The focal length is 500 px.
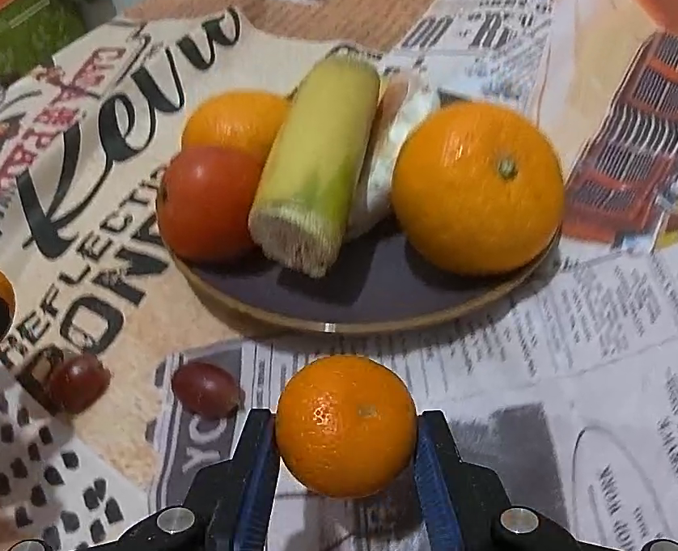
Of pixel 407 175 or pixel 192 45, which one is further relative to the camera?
pixel 192 45

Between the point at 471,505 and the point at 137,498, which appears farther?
the point at 137,498

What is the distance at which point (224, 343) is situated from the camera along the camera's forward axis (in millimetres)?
203

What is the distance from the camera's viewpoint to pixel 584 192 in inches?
8.99

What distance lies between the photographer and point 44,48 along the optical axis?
1.23m

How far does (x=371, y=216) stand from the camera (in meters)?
0.21

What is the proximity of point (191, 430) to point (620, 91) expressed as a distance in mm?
316

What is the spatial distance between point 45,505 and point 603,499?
0.684ft

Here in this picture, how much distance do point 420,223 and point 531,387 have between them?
0.07 m

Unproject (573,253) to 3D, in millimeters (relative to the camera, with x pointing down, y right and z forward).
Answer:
(-11, 104, 205)

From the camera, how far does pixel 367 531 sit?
0.15 m

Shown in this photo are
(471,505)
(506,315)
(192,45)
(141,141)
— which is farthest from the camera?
(192,45)

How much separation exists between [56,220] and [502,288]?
0.26 metres

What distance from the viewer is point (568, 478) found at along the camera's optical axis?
0.482 ft

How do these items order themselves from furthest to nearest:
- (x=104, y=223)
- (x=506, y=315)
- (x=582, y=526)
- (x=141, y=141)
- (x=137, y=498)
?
(x=141, y=141)
(x=104, y=223)
(x=506, y=315)
(x=137, y=498)
(x=582, y=526)

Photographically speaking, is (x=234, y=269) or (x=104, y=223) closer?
(x=234, y=269)

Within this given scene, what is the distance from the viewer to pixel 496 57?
0.32 metres

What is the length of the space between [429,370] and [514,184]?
0.07 metres

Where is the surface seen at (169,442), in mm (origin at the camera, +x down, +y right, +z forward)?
(63, -65, 175)

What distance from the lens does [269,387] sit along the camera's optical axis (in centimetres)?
18.4

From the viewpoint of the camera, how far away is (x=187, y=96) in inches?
13.92

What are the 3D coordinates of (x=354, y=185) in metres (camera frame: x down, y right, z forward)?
(-0.035, 0.006, 0.194)

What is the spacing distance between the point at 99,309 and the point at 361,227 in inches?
5.21
